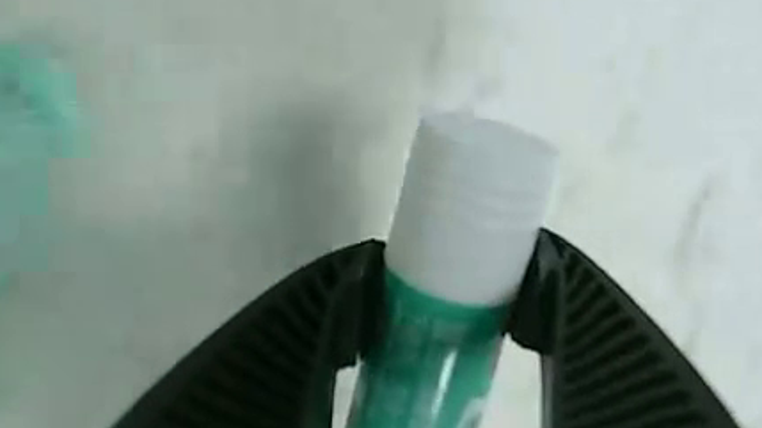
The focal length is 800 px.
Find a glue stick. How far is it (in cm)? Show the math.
Position in the image: (475, 183)
Opposite edges: (383, 330), (495, 362)
Span in pixels = √((495 - 383)² + (362 - 330)²) = 116 px
Physical span ≈ 1.9 cm
Distance = focal length · physical span / span in pixels = 800 · 1.9 / 116 = 13.1 cm
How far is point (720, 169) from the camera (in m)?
0.16
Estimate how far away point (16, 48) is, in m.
0.15
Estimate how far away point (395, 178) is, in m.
0.16
